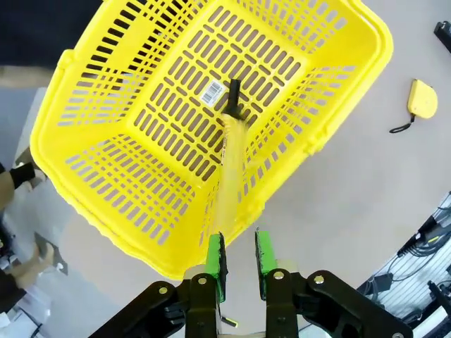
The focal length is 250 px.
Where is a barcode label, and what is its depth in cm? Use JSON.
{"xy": [212, 91], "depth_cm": 38.5}
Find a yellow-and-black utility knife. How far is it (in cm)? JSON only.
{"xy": [231, 134], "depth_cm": 33.1}
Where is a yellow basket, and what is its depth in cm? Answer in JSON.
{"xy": [106, 91], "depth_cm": 30.8}
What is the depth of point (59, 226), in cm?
165.2
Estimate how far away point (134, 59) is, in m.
0.328
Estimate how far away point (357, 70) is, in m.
0.198
